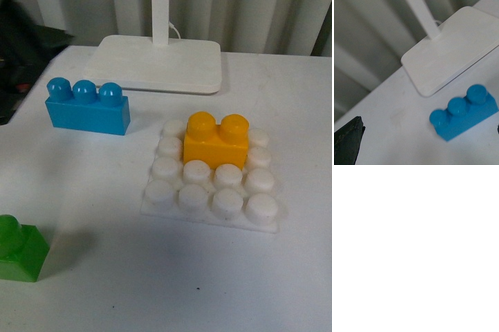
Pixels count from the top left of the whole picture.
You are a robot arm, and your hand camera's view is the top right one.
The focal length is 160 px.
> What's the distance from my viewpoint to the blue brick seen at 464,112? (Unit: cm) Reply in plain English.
From the lens, the blue brick seen at 464,112 is about 23.4 cm away.
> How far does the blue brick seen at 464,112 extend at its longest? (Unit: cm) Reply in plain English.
The object referred to as the blue brick seen at 464,112 is roughly 9.5 cm long.
